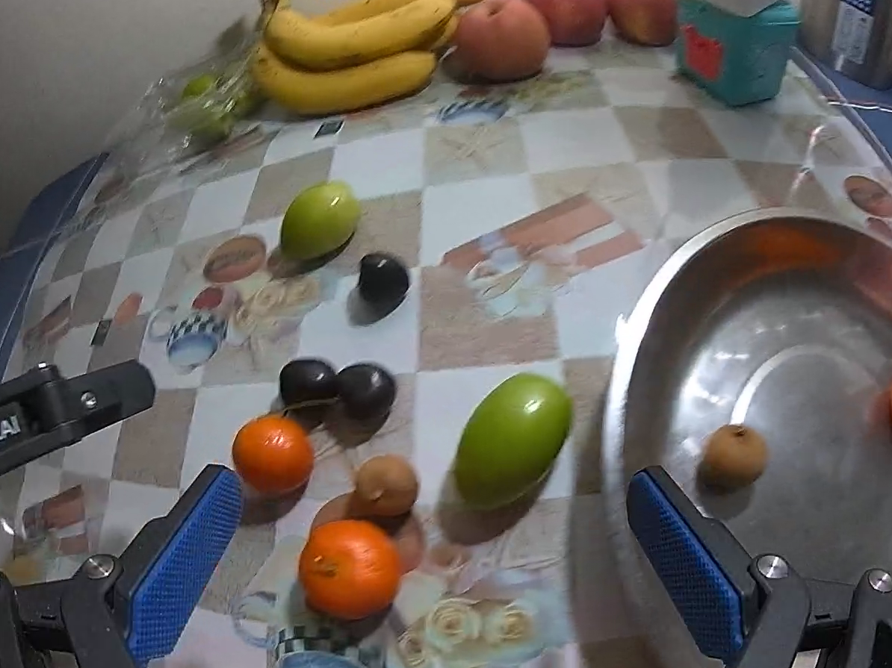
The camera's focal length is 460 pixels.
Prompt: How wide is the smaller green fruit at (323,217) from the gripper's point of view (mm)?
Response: About 49 mm.

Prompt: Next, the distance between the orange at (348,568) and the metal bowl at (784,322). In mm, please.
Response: About 225 mm.

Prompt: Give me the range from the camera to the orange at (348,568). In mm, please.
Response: About 148 mm.

